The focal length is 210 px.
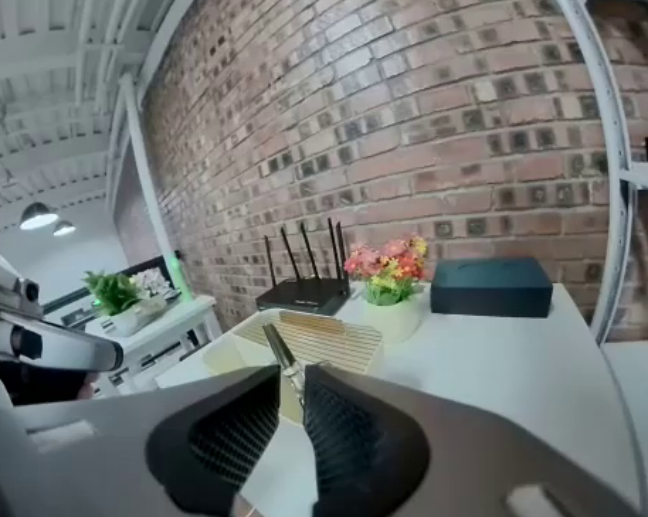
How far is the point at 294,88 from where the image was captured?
57.8cm

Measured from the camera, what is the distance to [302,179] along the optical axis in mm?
688

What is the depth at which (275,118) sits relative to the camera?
25.74 inches

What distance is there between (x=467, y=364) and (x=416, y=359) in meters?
0.082

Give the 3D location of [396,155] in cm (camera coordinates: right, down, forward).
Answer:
(18.7, -26.2, 51.0)

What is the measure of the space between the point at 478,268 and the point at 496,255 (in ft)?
0.270

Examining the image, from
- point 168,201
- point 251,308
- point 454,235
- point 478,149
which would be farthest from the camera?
point 168,201

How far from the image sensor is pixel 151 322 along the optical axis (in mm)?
698

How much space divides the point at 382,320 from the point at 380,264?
111 mm

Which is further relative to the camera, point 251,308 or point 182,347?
point 182,347

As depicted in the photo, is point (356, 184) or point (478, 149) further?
point (356, 184)

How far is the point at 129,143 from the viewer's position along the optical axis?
175.0cm

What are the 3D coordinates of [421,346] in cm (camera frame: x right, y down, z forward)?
(17.8, 15.5, 35.3)

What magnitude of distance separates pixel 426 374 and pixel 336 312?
28.3 centimetres

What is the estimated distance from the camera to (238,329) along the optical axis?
0.984ft

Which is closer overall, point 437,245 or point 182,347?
point 437,245

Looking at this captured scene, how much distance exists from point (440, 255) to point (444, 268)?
7.0cm

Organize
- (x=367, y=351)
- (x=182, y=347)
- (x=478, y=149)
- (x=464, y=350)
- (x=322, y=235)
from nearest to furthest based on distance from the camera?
(x=367, y=351) → (x=464, y=350) → (x=478, y=149) → (x=322, y=235) → (x=182, y=347)

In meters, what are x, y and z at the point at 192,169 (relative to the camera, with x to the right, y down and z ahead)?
(-0.750, -0.530, 1.049)

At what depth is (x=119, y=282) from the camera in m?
0.602

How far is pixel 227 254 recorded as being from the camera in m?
1.108

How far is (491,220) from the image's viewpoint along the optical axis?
438 millimetres

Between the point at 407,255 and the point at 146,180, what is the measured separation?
1735 mm
